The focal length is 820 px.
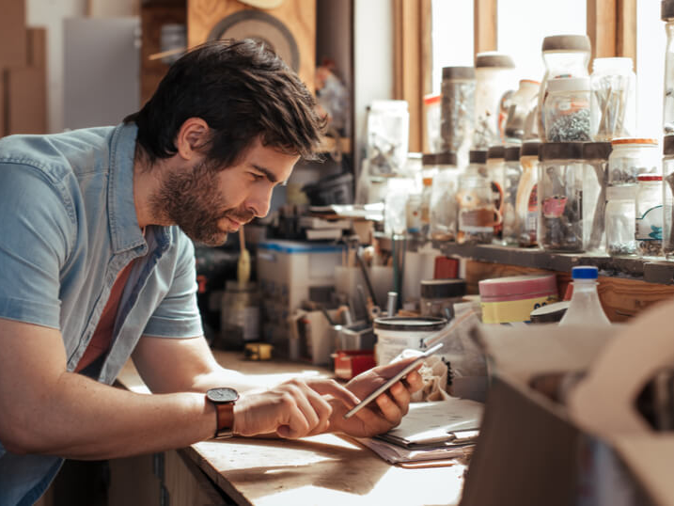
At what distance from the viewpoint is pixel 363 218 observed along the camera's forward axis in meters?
2.60

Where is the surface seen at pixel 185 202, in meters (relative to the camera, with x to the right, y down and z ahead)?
(-0.27, -0.09, 1.45)

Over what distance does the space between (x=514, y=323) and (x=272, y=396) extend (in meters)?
0.51

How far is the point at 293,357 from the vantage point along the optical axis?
8.08 ft

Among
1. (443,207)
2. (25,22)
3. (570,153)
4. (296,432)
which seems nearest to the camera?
(296,432)

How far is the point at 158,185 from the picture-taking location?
1.46 m

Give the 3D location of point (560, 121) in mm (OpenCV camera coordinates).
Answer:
(453, -266, 1651)

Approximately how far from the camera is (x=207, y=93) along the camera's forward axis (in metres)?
1.47

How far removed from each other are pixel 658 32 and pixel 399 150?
39.8 inches

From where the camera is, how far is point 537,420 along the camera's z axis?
64cm

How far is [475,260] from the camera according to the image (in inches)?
79.6

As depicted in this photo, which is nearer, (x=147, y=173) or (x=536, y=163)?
(x=147, y=173)

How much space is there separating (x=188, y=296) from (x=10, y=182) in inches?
22.0

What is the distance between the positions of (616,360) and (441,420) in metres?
0.95

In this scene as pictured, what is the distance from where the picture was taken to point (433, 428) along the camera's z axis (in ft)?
4.68

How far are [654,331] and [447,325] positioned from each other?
1.23 m

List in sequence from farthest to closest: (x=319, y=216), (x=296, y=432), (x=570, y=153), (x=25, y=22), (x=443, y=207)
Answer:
(x=25, y=22)
(x=319, y=216)
(x=443, y=207)
(x=570, y=153)
(x=296, y=432)

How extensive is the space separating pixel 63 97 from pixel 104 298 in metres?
3.95

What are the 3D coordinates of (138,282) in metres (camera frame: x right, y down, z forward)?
(-0.38, 0.06, 1.56)

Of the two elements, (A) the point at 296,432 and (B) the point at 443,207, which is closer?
(A) the point at 296,432

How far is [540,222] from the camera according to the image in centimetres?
173

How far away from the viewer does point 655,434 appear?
0.54 m

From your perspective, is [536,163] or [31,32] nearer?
[536,163]
